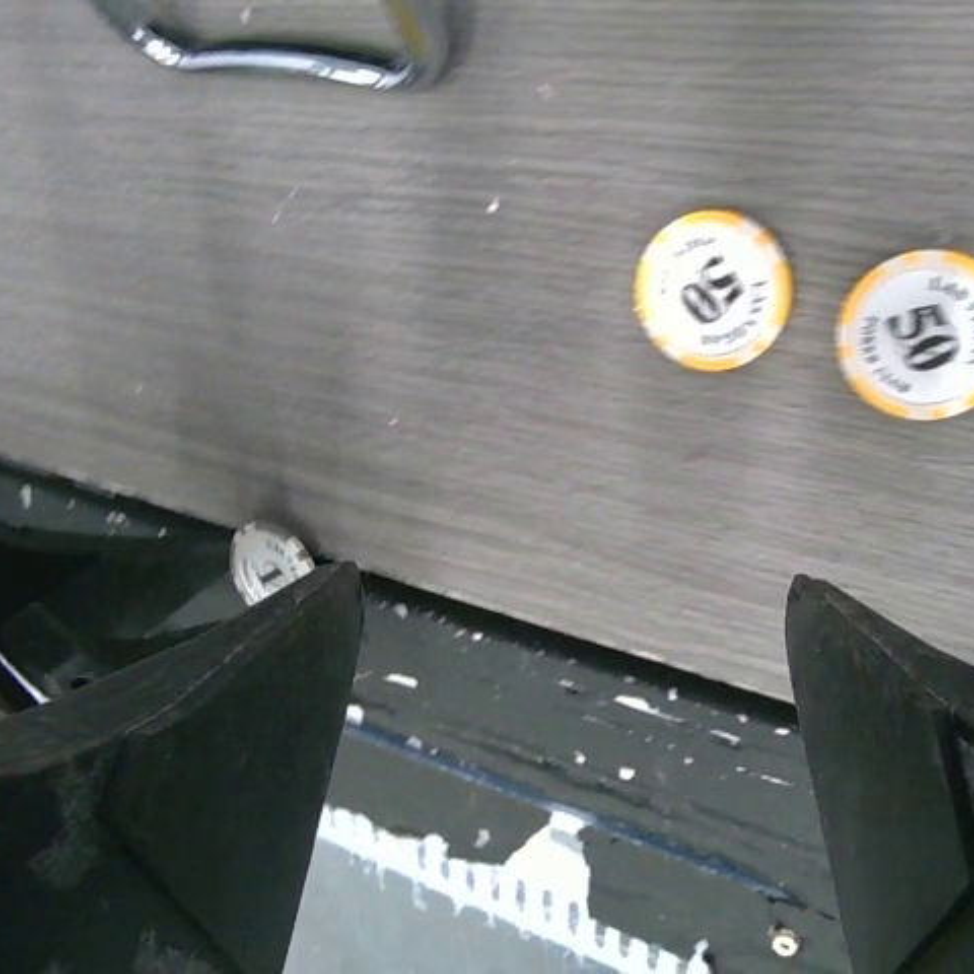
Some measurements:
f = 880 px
Q: Determine the physical width of the yellow chip near x=715, y=293. [centimeters]
A: Roughly 4.0 cm.
Q: The yellow chip near x=715, y=293 is how far from the white chip near x=930, y=323? [centimeters]
A: Roughly 5.2 cm.
Q: Estimate how far from the lens the white chip near x=930, y=323 is. [centimeters]
A: Roughly 20.2 cm.
